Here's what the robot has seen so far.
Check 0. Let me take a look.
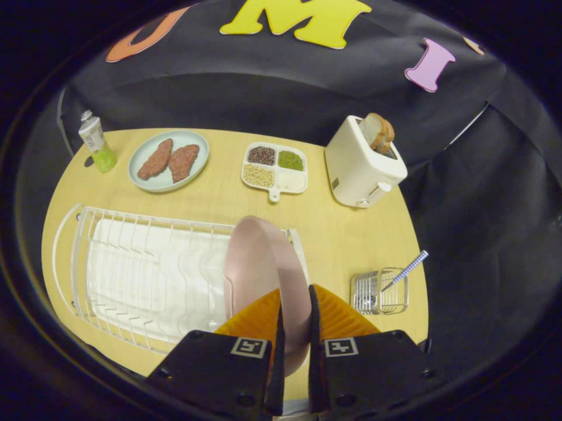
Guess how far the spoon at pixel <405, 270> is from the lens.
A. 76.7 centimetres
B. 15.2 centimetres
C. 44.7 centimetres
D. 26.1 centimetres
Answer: D
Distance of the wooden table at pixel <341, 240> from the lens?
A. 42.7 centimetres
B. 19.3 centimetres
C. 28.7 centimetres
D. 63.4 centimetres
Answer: A
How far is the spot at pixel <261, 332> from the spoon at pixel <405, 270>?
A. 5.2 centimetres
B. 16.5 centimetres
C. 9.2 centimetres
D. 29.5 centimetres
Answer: D
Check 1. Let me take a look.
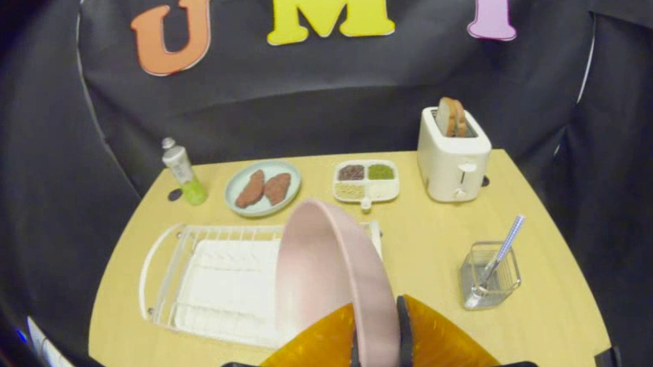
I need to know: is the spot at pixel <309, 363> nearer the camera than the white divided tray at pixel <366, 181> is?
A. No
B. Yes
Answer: B
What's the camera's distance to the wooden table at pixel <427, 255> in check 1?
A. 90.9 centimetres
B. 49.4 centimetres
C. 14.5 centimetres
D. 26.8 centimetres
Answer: B
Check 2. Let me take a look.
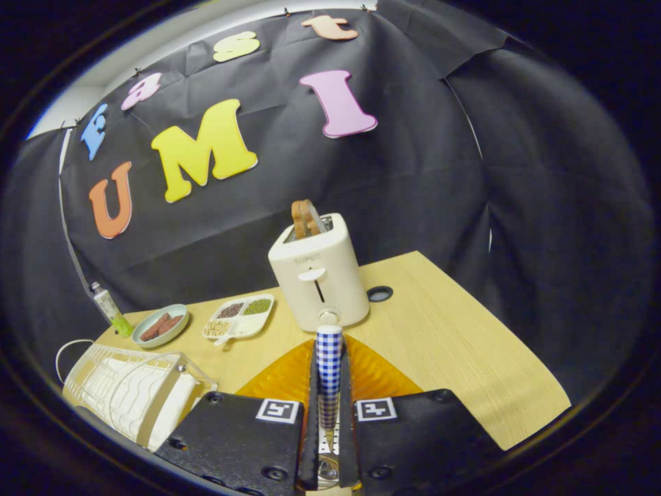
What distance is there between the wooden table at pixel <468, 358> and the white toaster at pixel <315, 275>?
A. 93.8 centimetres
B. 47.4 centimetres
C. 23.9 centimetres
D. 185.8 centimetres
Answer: C
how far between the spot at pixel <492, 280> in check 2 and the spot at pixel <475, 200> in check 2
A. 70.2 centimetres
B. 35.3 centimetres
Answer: B
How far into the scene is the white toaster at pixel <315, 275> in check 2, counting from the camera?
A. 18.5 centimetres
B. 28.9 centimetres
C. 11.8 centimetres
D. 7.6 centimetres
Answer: B
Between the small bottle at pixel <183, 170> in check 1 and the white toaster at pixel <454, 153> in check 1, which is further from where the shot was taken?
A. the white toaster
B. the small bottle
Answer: B
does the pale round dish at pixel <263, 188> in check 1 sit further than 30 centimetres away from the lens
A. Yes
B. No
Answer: A
